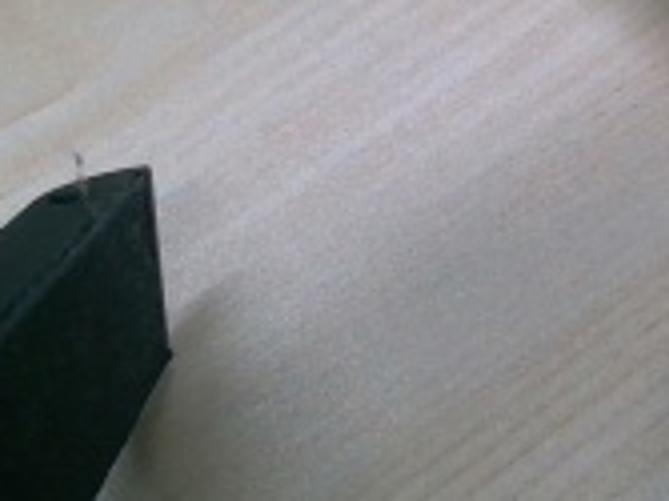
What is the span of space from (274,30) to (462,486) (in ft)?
0.222

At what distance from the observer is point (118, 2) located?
0.128 m

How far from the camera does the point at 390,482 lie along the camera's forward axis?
3.83 inches

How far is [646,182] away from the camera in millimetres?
108

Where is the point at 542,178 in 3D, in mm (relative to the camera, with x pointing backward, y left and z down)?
(-110, -27, -9)

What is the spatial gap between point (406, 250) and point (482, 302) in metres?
0.012

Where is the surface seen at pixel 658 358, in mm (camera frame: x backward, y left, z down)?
(-99, -38, 13)

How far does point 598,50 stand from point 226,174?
5.4 cm

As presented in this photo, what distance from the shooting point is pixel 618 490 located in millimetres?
94

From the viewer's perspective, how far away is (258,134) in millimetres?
117

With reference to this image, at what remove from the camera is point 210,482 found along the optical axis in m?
0.099

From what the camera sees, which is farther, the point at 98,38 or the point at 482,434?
the point at 98,38

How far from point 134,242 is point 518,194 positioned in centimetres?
4.9

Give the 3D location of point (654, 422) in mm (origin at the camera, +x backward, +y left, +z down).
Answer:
(-97, -36, 19)

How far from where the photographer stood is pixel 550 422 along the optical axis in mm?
98

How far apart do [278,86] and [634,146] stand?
0.161 ft

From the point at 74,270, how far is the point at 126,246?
0.034 ft

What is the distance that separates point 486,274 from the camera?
10.6 centimetres

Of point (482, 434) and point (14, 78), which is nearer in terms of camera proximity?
point (482, 434)

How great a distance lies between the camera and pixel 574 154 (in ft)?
0.364

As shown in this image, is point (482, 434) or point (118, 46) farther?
point (118, 46)
